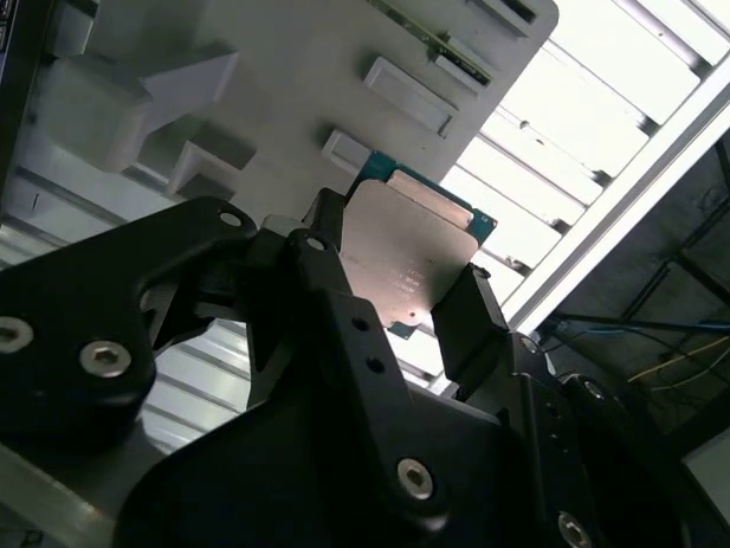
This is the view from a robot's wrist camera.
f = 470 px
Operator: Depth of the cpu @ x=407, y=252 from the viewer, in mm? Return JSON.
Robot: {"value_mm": 143}
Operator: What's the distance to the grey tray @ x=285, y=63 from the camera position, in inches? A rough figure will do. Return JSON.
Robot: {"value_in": 10}
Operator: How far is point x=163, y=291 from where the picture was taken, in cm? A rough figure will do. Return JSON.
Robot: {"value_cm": 9}
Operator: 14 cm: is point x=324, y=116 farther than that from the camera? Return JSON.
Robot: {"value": true}
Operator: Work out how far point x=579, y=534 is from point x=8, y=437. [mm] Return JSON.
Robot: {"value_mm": 74}
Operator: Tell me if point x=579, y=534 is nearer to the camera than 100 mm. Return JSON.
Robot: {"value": true}
